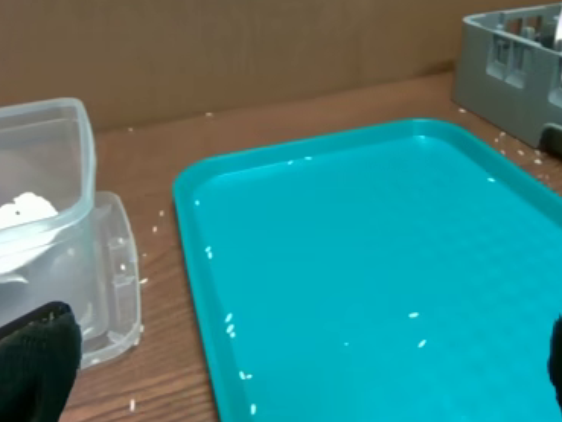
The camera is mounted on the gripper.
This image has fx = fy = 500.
What is the distance that the fingertips are from the teal tray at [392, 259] in centimetres? 28.5 cm
